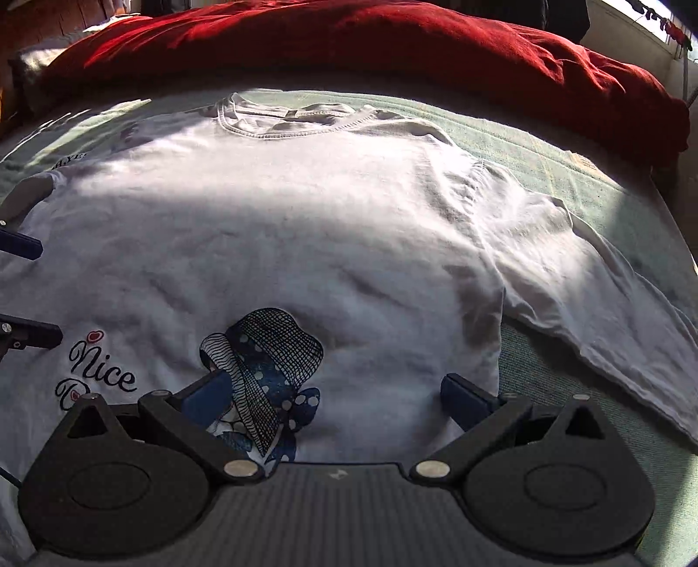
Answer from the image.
the surface at (x=72, y=245) z-depth:
20.3 centimeters
the red blanket @ (x=392, y=47) observed depth:
38.8 centimeters
the green sheet @ (x=544, y=143) camera depth:
33.7 centimeters
the surface at (x=339, y=223) camera distance:
20.8 centimeters
proximity winner the surface at (x=359, y=56) vs the surface at (x=402, y=130):
The surface at (x=402, y=130)
depth separation the surface at (x=200, y=199) to the surface at (x=342, y=80):
18.8 centimeters
camera range to the surface at (x=226, y=195):
22.9 centimeters
